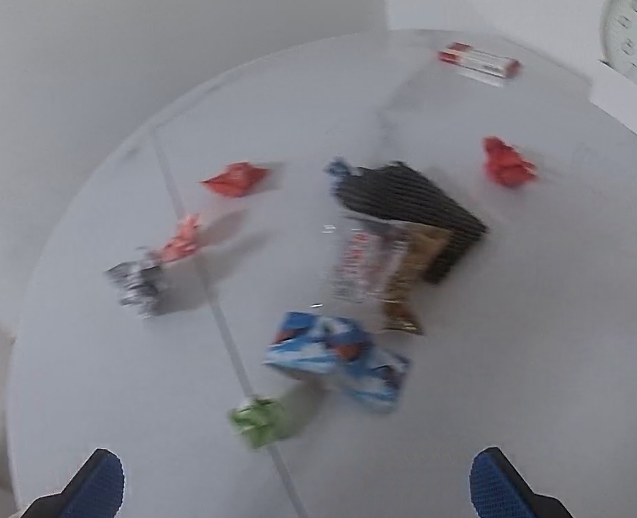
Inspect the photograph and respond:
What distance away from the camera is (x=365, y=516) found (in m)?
0.240

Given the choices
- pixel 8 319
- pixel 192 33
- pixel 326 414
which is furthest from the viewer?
pixel 8 319

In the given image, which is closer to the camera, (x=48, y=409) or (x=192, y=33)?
(x=48, y=409)

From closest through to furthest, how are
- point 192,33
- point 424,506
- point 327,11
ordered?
point 424,506, point 192,33, point 327,11

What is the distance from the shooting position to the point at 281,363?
0.304 meters

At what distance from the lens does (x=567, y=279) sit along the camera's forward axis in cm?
35.7

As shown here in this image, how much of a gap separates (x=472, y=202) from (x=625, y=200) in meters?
0.222

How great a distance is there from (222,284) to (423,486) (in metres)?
0.253

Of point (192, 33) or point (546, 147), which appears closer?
point (546, 147)

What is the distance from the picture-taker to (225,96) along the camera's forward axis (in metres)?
0.694

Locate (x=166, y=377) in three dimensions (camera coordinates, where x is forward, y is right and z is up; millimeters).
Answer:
(330, -128, -97)

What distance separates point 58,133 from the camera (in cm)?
100.4

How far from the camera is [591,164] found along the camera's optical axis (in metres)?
0.482

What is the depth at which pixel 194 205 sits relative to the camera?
1.592 feet

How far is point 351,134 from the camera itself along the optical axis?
553mm

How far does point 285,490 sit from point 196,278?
224 millimetres

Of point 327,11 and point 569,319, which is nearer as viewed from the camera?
point 569,319

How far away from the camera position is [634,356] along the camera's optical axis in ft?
0.960

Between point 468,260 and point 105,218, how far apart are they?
1.429ft

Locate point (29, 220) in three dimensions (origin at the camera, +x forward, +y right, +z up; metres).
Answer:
(1.106, -0.900, 0.162)

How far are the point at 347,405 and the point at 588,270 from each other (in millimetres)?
278

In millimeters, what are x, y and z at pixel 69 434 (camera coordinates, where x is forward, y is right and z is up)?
(298, -218, -145)

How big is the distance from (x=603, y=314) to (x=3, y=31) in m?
1.299
